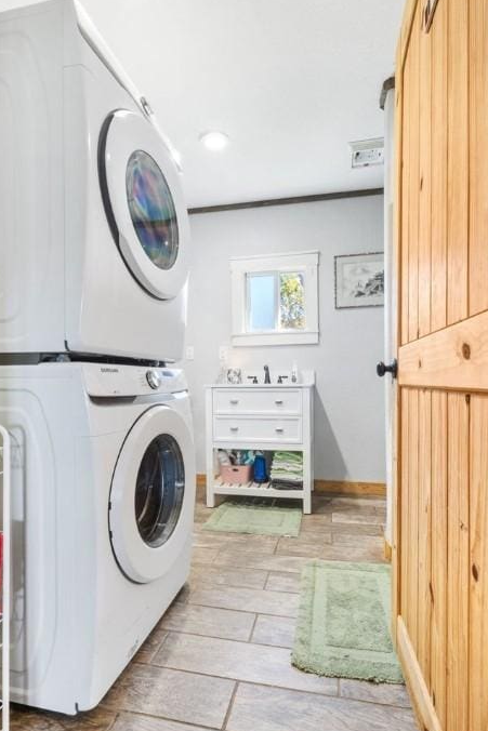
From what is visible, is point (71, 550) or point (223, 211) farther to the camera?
point (223, 211)

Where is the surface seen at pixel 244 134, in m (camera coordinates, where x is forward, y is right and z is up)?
(2.21, 0.00, 1.33)

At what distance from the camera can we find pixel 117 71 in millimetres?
1103

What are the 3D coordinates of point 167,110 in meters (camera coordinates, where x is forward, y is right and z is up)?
(2.03, -0.40, 1.33)

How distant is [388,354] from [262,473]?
4.29 ft

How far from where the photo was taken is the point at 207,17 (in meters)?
1.52

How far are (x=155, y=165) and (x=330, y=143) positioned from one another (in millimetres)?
1468

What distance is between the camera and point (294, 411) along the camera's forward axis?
7.88ft

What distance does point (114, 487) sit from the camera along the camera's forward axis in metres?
0.92

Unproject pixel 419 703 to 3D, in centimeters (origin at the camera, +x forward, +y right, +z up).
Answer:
(84, 42, -81)

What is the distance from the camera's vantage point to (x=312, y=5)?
1.47 m

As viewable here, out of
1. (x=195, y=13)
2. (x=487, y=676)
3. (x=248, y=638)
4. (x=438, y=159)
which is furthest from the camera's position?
(x=195, y=13)

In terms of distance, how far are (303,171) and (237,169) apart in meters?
0.45

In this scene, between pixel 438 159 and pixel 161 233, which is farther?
pixel 161 233

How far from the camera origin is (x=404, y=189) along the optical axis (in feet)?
3.67

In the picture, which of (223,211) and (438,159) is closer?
(438,159)

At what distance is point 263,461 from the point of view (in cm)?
267

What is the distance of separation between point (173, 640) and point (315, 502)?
5.18ft

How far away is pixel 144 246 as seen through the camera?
1.16 m

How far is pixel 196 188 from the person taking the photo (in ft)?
9.26

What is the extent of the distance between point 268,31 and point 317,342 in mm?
1815

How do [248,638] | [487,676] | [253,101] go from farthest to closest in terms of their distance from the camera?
[253,101] → [248,638] → [487,676]

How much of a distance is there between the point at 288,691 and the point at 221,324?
2479 millimetres
